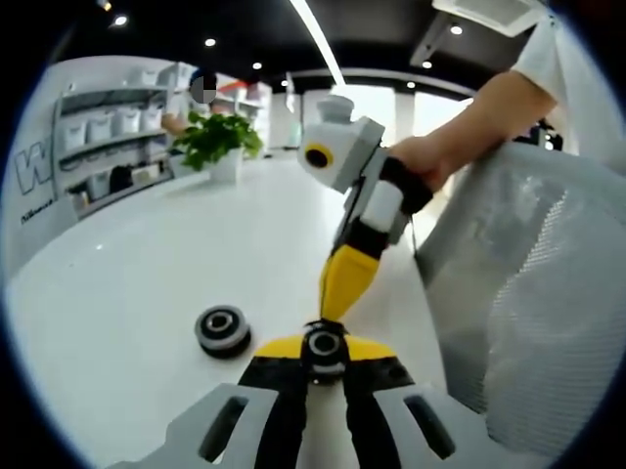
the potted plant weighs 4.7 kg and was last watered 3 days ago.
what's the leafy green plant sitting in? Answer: a white pot
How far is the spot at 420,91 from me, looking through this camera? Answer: Approximately 3629 mm.
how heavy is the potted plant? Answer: the potted plant weighs 4.7 kg.
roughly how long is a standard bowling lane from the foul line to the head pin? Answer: about 60 feet
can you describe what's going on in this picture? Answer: a gripper with yellow and black fingers is holding a small round dark part over a white table, while someone's hand holds another yellow-tipped tool right by it. a similar round part lies on the table to the left. further back there's a potted plant, a person and shelves with bins in a bright room with a black ceiling.
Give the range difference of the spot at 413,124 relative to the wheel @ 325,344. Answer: Approximately 3943 mm.
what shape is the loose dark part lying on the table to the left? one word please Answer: round
